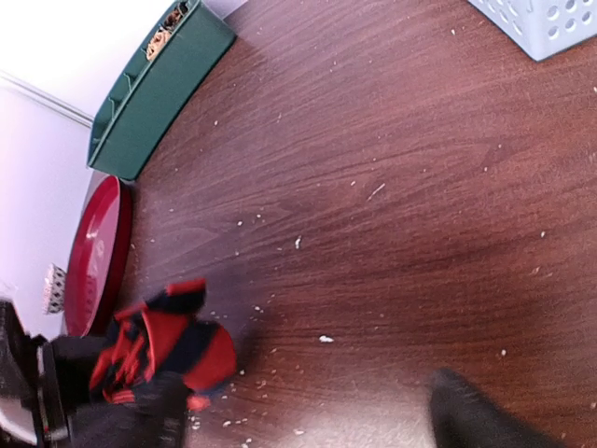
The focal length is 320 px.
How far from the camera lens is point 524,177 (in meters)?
0.138

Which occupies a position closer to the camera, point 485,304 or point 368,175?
point 485,304

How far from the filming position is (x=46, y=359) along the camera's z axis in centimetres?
14.5

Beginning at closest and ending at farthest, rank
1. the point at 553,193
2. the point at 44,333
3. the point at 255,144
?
the point at 553,193 < the point at 255,144 < the point at 44,333

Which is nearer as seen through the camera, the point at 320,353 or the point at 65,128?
the point at 320,353

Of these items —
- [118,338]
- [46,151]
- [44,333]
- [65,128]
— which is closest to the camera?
[118,338]

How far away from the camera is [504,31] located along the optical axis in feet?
0.534

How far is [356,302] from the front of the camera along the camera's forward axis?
177 mm

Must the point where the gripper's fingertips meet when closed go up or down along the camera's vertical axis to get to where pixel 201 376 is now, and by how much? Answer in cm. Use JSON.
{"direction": "down", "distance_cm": 2.9}

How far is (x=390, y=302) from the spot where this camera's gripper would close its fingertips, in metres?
0.086

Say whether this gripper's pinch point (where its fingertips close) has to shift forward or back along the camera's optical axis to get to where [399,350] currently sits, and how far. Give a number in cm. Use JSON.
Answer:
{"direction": "forward", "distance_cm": 6.1}

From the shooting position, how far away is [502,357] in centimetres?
12.0

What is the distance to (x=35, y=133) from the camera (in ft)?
2.114

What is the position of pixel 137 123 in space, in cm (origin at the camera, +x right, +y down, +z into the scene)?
(-23.6, -14.0, 39.5)

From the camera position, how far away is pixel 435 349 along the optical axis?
0.142 meters

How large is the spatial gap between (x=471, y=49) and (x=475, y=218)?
124 mm

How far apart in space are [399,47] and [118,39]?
0.648 metres

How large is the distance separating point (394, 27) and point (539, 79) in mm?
133

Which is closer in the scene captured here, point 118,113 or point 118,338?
point 118,338

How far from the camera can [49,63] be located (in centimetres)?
56.2

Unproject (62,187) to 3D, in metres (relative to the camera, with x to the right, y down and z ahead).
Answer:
(-0.652, -0.094, 0.687)

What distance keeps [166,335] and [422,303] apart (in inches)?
5.36

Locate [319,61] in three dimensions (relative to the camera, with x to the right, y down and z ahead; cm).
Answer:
(1.5, -14.9, 26.9)

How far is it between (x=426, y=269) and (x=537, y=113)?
11.3 cm

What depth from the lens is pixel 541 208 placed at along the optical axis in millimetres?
128

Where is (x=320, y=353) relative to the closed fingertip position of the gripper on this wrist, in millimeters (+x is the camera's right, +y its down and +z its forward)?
(9, 25, 88)

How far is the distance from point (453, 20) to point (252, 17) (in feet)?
1.075
